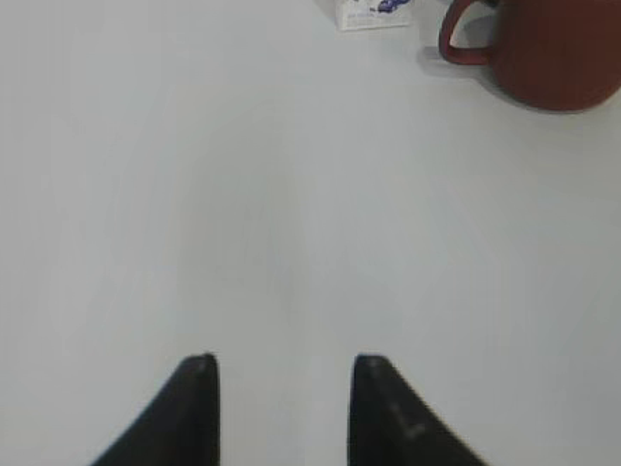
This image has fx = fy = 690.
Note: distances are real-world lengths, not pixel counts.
**Question:** Based on this photo, what's the distance between the spot at (394, 357) and the spot at (260, 245)?
**Answer:** about 94 mm

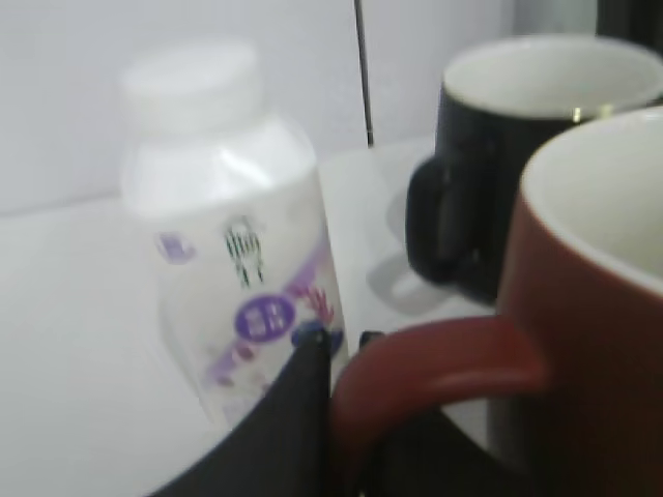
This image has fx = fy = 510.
**Question:** Based on this photo, what's the distance between the spot at (631, 127) and the spot at (287, 159)?
**Answer:** about 83 mm

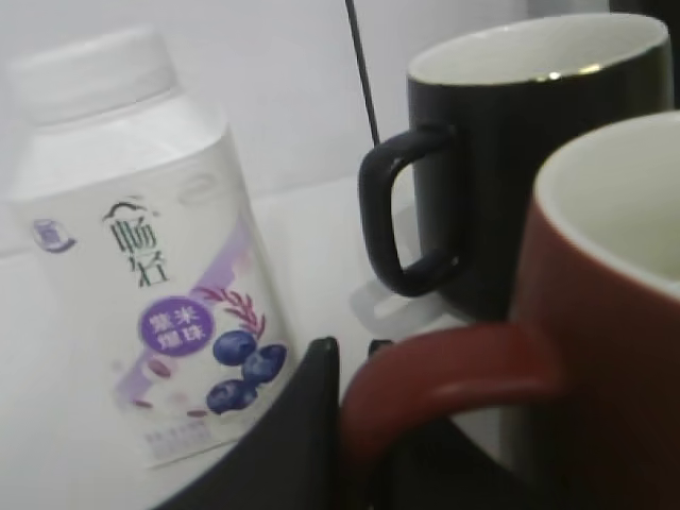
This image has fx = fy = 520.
**Question:** Based on this photo, what's the distance between the spot at (491, 362) and the spot at (290, 332)?
**Answer:** about 136 mm

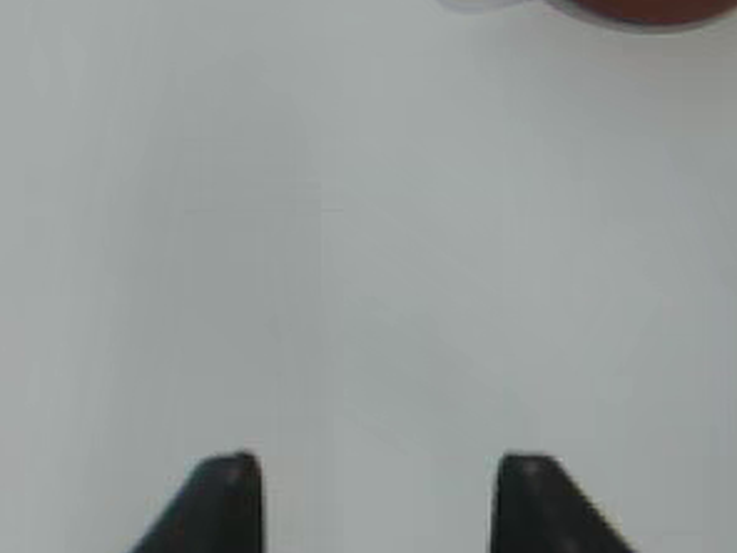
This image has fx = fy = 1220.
**Question:** Based on this photo, what's the distance between the spot at (115, 203) and the spot at (481, 28)?
**Answer:** about 147 mm

